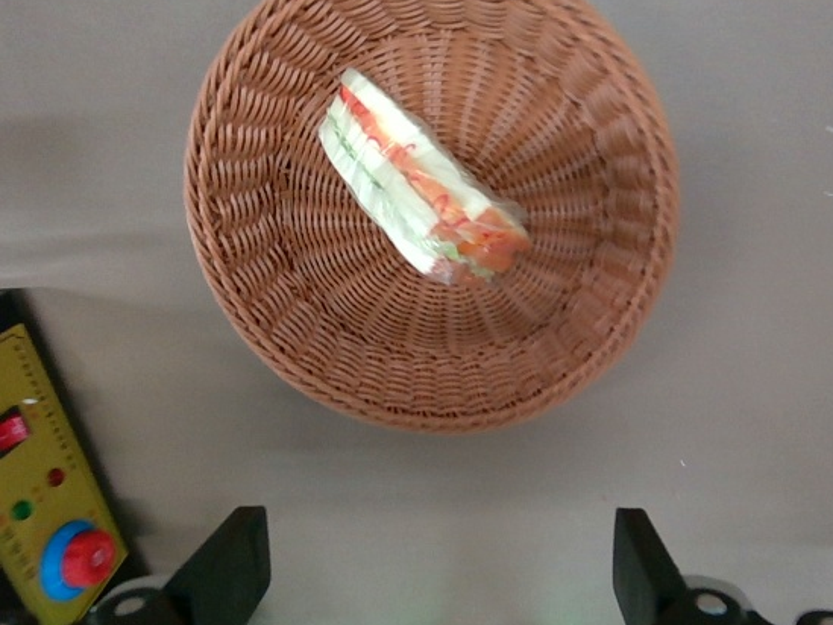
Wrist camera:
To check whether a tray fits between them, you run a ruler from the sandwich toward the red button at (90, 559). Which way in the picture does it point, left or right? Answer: left
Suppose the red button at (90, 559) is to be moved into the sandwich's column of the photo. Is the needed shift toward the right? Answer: yes
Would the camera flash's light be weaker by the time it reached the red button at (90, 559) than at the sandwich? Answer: yes
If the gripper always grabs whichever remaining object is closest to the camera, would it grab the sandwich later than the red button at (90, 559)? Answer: no
